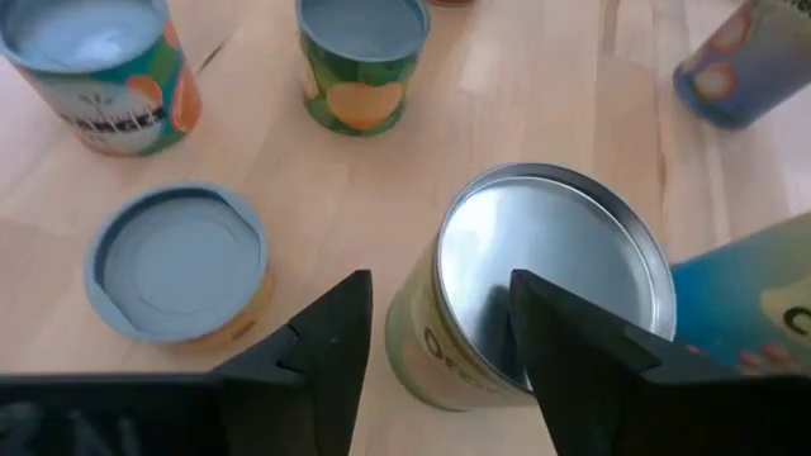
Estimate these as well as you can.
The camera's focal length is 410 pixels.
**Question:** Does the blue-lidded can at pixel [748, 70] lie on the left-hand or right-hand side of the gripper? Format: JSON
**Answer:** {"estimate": "right"}

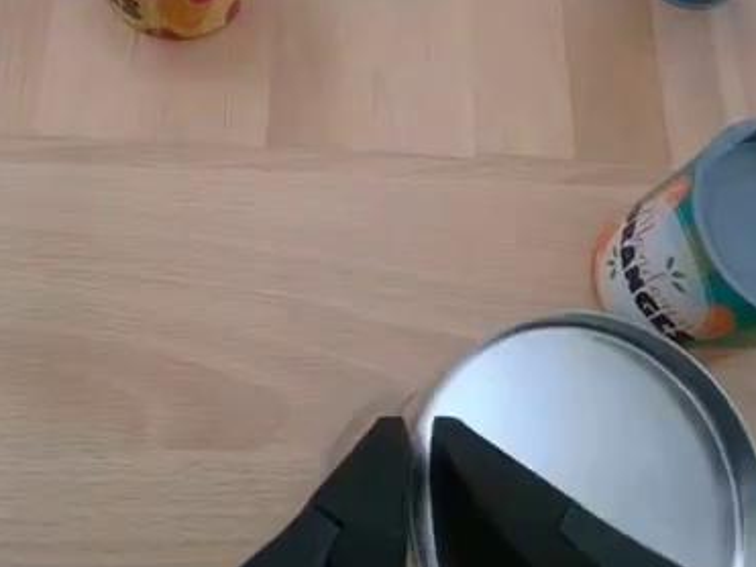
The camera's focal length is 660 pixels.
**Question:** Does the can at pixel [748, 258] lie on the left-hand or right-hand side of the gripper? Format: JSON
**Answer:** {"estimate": "right"}

